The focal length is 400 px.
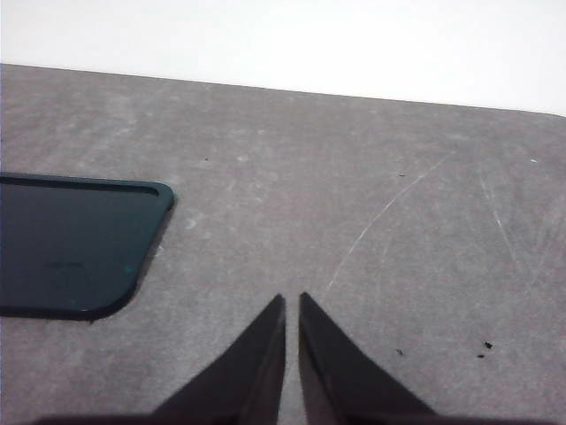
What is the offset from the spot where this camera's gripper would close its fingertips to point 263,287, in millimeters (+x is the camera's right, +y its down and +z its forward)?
(-20, 26, 167)

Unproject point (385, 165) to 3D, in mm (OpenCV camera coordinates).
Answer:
(114, -56, 479)

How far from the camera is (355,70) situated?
0.67 m

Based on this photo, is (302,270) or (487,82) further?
(487,82)

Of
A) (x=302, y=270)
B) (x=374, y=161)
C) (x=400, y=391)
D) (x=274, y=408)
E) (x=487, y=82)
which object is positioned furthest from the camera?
(x=487, y=82)

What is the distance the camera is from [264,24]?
25.09 inches

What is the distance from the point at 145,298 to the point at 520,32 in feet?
2.25

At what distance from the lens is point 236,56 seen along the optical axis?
0.66 metres

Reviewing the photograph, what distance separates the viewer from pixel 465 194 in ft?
1.43

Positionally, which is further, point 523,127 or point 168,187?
point 523,127

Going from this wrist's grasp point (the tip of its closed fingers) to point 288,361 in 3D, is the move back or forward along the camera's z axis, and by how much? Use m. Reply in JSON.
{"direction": "forward", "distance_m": 0.115}

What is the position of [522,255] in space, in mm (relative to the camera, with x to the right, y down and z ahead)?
(203, 39, 351)

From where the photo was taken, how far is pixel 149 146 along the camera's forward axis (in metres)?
0.46

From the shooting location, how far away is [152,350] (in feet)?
0.78

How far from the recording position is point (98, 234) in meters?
0.32

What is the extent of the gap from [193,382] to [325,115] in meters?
0.56

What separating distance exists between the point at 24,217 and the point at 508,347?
14.80 inches

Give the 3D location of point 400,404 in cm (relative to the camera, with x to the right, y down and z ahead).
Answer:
(1.9, 3.3, 6.9)

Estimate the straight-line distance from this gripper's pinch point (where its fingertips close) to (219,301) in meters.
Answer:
0.16

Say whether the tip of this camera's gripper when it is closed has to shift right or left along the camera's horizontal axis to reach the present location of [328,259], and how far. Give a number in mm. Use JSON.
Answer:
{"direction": "right", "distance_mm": 30}

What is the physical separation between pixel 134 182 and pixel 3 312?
6.37 inches

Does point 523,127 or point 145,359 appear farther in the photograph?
point 523,127

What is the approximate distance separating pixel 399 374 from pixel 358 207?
0.18 m

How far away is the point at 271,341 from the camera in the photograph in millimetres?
91

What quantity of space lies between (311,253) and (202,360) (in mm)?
127

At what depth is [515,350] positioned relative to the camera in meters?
0.26

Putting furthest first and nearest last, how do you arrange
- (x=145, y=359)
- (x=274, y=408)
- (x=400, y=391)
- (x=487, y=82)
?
(x=487, y=82), (x=145, y=359), (x=274, y=408), (x=400, y=391)
